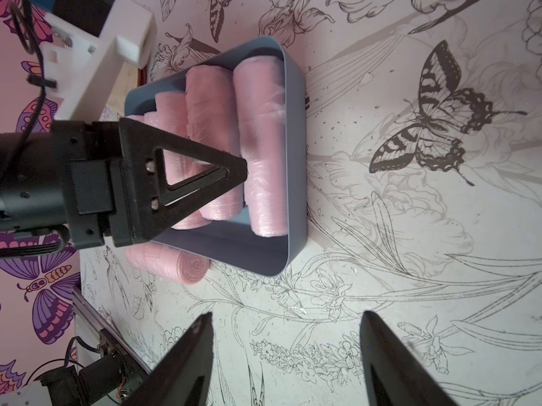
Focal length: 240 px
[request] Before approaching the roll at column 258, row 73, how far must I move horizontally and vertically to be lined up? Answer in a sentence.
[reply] 0.025 meters left and 0.081 meters up should do it.
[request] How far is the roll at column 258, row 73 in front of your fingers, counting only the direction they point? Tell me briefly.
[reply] 0.146 meters.
